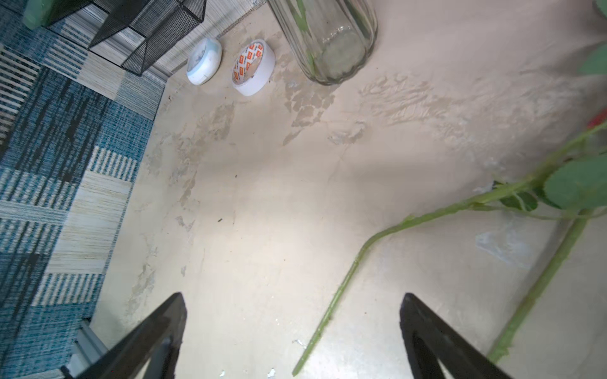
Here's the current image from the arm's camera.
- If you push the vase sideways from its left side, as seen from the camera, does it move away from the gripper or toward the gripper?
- away from the gripper
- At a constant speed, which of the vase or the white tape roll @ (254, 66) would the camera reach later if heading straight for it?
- the white tape roll
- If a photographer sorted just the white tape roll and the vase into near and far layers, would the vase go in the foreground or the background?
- the foreground
